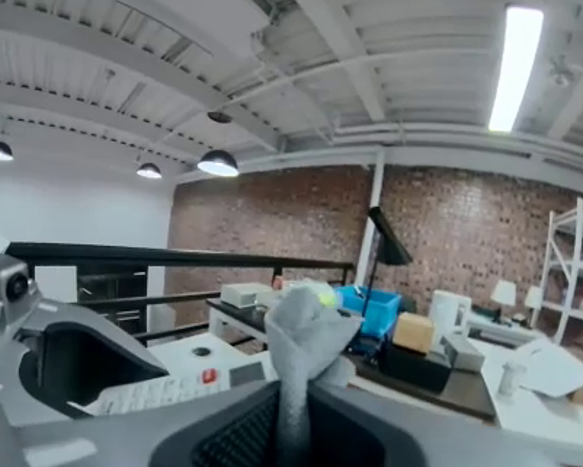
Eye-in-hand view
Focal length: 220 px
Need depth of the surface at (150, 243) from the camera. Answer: Approx. 5222 millimeters.
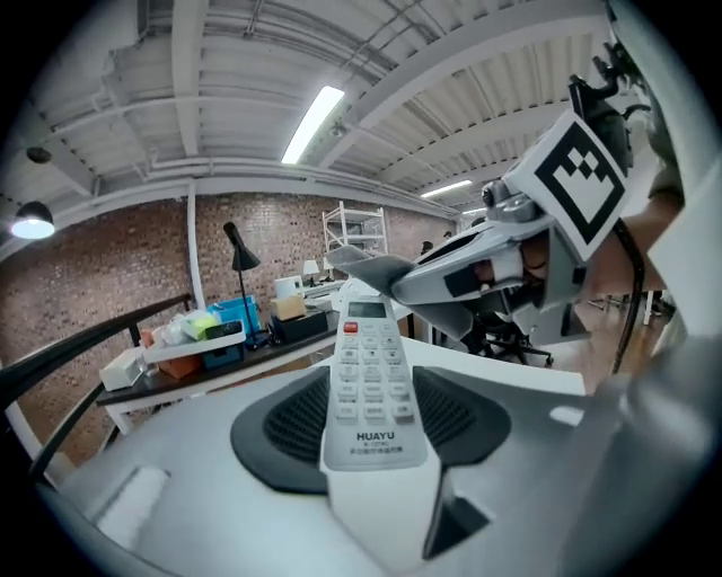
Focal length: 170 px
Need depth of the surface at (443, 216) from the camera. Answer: Approx. 5625 millimeters.
